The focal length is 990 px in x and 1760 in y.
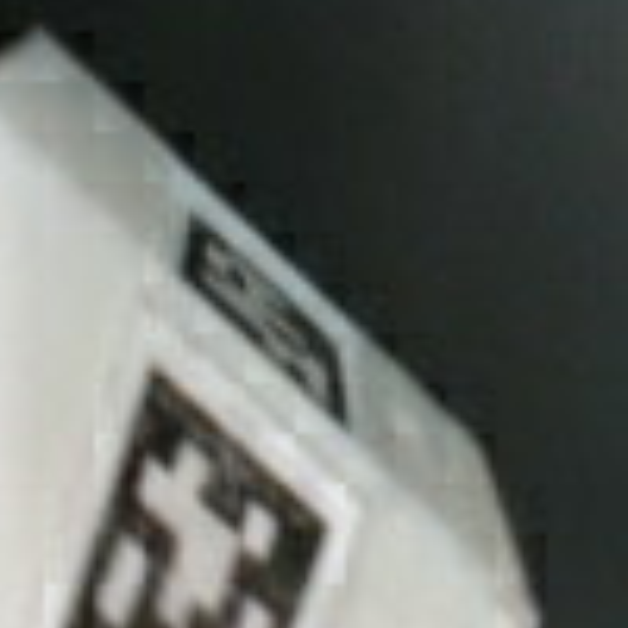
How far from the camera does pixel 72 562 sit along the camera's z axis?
96 millimetres

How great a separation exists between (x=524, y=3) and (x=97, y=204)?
56mm

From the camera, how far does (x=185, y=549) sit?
97 mm

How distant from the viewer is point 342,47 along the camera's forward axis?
0.395 feet

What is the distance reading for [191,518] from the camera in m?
0.10

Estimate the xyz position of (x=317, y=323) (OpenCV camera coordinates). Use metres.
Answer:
(0.000, 0.001, 0.116)

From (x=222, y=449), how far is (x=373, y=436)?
0.055 ft

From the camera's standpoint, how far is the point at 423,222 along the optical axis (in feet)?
0.41

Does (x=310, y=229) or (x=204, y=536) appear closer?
(x=204, y=536)

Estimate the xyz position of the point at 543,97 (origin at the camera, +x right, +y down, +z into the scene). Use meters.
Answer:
(0.029, -0.015, 0.122)

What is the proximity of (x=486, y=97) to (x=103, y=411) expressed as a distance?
2.10 inches

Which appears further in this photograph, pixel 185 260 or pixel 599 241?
pixel 599 241

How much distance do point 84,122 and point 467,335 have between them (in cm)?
5.0

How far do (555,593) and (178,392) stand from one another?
0.198ft

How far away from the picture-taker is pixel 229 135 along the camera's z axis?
0.12 meters

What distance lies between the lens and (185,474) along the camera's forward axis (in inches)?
3.78

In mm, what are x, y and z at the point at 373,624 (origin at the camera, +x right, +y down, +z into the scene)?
(6, 17, 99)

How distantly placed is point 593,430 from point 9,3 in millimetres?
79

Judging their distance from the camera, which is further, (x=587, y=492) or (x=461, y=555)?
(x=587, y=492)

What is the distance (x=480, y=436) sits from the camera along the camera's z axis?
0.420 ft

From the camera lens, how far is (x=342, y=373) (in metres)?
0.11
